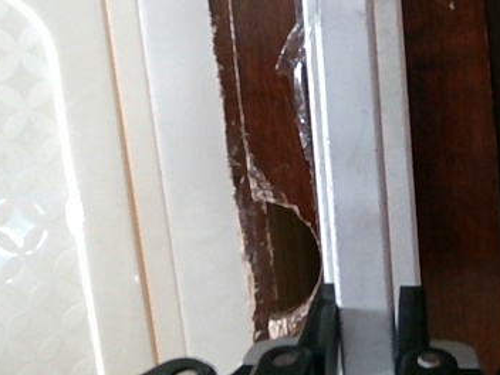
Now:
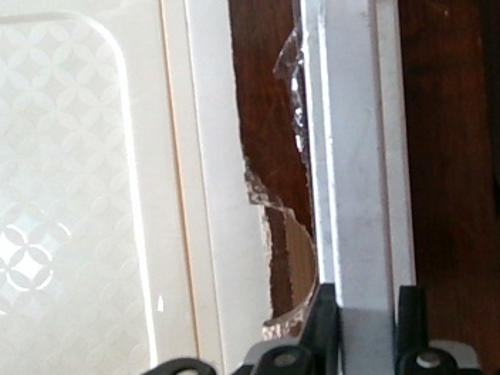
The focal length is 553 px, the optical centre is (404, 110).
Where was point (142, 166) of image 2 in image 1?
[85, 188]
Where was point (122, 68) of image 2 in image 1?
[54, 59]
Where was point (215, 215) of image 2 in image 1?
[181, 249]
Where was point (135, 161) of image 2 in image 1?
[76, 180]
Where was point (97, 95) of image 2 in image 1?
[22, 95]
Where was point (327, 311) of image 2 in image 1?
on the gripper
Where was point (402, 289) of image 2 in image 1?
on the gripper
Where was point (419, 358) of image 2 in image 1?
on the gripper
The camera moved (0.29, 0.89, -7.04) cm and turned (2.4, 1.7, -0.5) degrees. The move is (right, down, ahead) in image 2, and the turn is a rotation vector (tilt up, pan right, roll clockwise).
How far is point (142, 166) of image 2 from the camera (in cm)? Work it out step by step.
Same point in image 1: (85, 188)
Lens distortion: small
Without the rotation = (85, 188) rotated by (-2.4, -1.7, 0.5) degrees = (60, 210)
Shift in x = 60 - 142 = -82 px
Pixels from centre = 60 - 404 = -344 px
Depth = (focal length * move right - pixels from centre * move ahead) / shift = (553 * 0.29 - (-344) * (-7.04)) / (-82) = (160.37 - 2421.76) / (-82) = -2261.39 / (-82) = 27.6 cm
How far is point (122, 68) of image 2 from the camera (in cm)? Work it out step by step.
Same point in image 1: (54, 59)
Lens distortion: small
Without the rotation = (54, 59) rotated by (-2.4, -1.7, 0.5) degrees = (32, 78)
Shift in x = 32 - 122 = -90 px
Pixels from centre = 32 - 404 = -372 px
Depth = (focal length * move right - pixels from centre * move ahead) / shift = (553 * 0.29 - (-372) * (-7.04)) / (-90) = (160.37 - 2618.88) / (-90) = -2458.51 / (-90) = 27.3 cm
